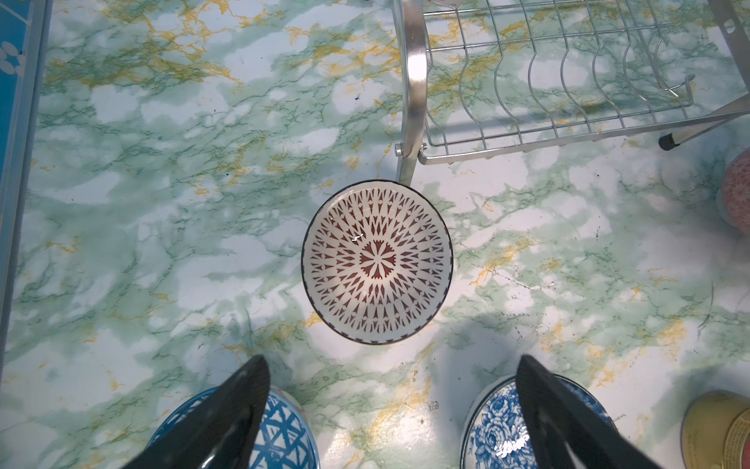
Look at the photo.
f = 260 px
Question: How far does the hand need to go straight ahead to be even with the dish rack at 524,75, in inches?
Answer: The dish rack at 524,75: 11 in.

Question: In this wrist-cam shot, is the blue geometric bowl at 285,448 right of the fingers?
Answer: No.

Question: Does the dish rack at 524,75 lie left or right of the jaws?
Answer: Right, that's it.

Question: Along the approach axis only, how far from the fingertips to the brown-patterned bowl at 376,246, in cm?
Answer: I'd say 15 cm.

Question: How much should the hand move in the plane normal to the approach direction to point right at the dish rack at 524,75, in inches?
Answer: The alignment correction needed for the dish rack at 524,75 in the tool frame is 6 in right and 4 in up.

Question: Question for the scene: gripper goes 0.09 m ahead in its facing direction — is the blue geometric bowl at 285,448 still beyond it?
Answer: No.

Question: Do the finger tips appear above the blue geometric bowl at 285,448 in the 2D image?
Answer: Yes.

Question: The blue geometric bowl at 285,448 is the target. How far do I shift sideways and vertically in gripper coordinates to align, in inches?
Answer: The gripper should go 3 in left and 6 in down.

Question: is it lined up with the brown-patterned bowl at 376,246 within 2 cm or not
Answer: No.

